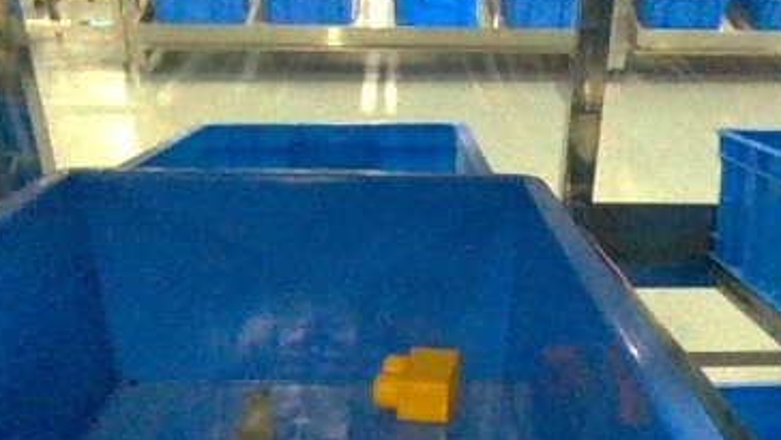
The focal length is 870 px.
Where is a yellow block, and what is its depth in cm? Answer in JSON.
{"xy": [415, 385], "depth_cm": 62.5}
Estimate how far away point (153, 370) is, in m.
0.671
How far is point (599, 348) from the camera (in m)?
0.408
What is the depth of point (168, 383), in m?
0.673
